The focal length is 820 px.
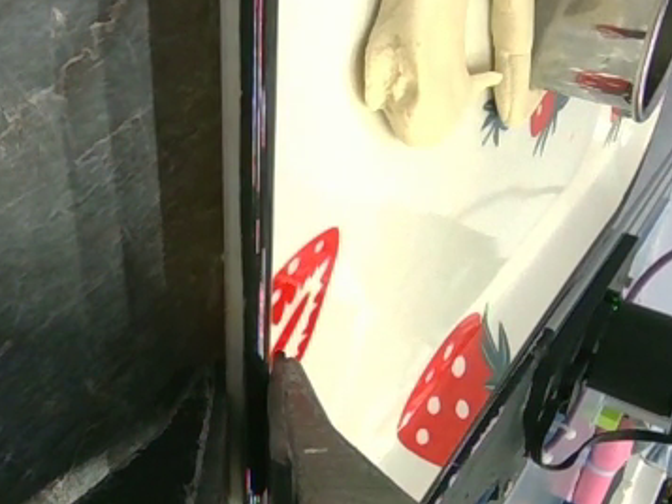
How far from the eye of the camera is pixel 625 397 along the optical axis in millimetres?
516

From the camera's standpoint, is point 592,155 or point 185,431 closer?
point 185,431

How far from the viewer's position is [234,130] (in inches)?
4.35

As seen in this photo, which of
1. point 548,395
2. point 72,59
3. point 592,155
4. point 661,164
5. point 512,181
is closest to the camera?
point 72,59

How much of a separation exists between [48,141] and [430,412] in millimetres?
200

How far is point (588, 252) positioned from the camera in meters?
0.474

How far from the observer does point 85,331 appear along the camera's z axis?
0.373 ft

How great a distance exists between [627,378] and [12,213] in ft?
1.578

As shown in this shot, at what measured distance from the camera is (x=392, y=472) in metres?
0.249

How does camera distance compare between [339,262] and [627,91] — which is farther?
[627,91]

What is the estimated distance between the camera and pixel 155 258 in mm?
123

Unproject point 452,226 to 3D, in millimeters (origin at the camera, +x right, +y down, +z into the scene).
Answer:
(32, -7, 236)

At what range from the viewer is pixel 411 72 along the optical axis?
15.6cm

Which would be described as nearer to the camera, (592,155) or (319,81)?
(319,81)

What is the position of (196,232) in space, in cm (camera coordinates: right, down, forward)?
(-2.3, -0.3, 13.0)

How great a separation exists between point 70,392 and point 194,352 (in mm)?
31

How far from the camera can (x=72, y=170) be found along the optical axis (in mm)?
102

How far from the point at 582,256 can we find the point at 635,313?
0.090 m

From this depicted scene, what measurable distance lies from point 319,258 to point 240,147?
0.181ft

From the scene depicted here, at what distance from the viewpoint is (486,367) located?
0.304 m

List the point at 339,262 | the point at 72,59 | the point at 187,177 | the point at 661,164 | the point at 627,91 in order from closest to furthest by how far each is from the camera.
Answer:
the point at 72,59
the point at 187,177
the point at 339,262
the point at 627,91
the point at 661,164

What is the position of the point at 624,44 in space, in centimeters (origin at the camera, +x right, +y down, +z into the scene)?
(7.1, -5.1, 21.0)

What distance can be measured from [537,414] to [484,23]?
317 mm
